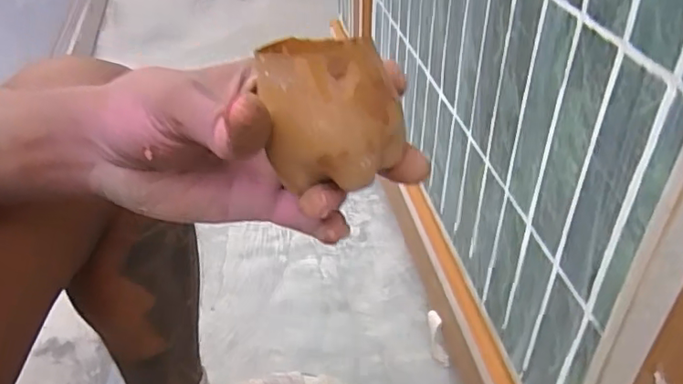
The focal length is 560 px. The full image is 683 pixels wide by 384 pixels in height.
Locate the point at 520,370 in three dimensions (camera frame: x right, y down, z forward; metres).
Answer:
(0.178, 0.179, 0.593)

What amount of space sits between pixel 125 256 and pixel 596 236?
360mm

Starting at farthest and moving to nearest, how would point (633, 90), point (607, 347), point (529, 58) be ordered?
point (529, 58) > point (607, 347) > point (633, 90)

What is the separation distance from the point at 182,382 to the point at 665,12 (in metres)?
0.532

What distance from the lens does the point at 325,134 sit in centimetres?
20.6

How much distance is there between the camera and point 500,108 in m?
0.538

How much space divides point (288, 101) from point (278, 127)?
0.46 inches

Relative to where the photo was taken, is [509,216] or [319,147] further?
[509,216]

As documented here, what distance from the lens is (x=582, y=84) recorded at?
403mm

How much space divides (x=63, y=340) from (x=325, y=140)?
0.787 meters

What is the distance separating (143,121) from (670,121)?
0.288m

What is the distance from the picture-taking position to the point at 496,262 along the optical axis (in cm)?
62.0

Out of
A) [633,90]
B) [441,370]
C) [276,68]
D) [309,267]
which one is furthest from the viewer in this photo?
[309,267]

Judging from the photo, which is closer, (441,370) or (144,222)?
(144,222)

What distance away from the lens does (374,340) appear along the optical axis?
83.5 centimetres

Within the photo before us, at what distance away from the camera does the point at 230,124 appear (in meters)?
0.189

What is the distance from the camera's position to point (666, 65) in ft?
1.051

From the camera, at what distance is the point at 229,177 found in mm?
266

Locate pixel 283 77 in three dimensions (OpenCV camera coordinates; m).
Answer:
(-0.022, -0.043, 0.203)

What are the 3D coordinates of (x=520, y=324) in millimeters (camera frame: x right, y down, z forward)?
(177, 131, 586)

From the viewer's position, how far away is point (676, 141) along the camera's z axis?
12.87 inches

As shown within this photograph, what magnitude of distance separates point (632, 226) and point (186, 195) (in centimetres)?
28.2

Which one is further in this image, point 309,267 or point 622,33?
point 309,267
